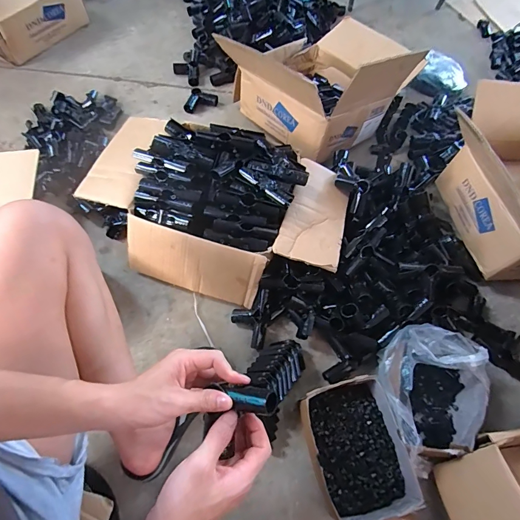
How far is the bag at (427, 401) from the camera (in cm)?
64.4
